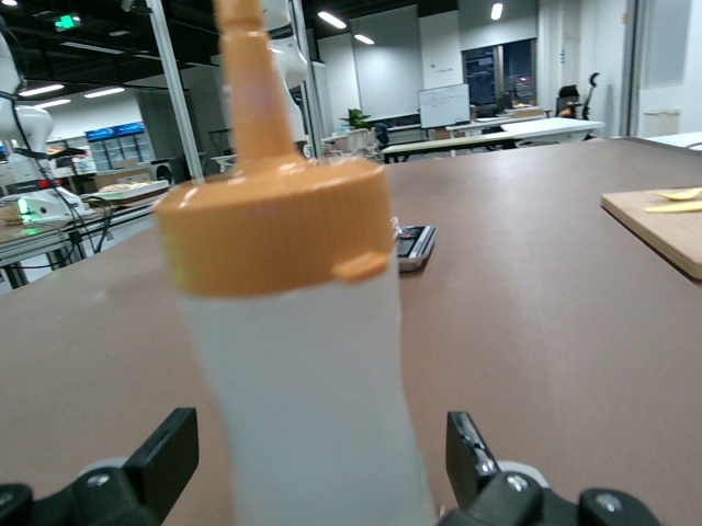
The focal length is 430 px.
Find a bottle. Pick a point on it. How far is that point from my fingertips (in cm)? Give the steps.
Where the fingertips would meet: pixel (325, 419), depth ≈ 16.4 cm
Bottle: pixel (279, 247), depth ≈ 6.9 cm
Forward = object depth - fingertip depth = 6.9 - 16.4 = -9.5 cm
Right of the fingertips ≈ -0.1 cm
Down from the fingertips ≈ -6.3 cm
Straight-line distance = √(forward² + right² + down²) = √((-9.5)² + (-0.1)² + (-6.3)²) = 11.4 cm
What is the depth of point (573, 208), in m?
0.655
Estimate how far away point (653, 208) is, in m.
0.534
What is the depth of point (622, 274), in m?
0.399
